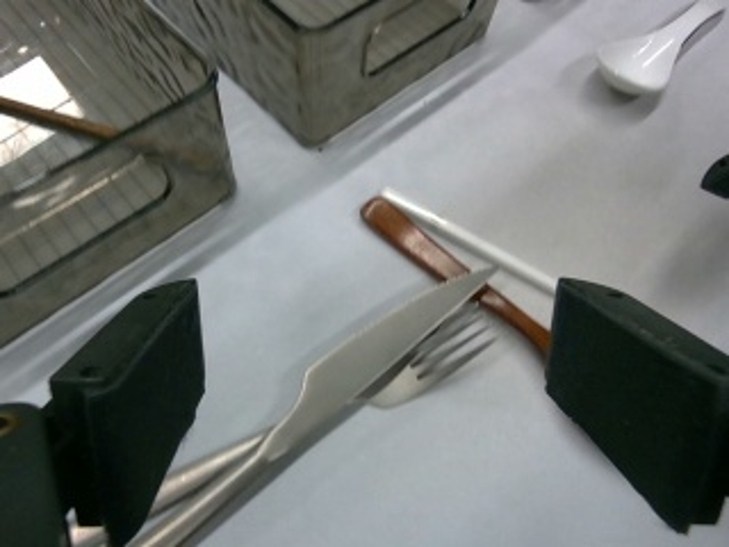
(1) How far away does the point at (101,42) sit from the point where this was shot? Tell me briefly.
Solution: From where the picture was taken, the point at (101,42) is about 287 mm away.
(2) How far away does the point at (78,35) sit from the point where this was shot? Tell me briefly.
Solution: From where the picture was taken, the point at (78,35) is about 290 mm away.
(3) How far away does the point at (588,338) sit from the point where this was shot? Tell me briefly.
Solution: From where the picture was taken, the point at (588,338) is about 89 mm away.
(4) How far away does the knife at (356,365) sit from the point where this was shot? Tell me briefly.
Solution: From where the picture was taken, the knife at (356,365) is about 207 mm away.
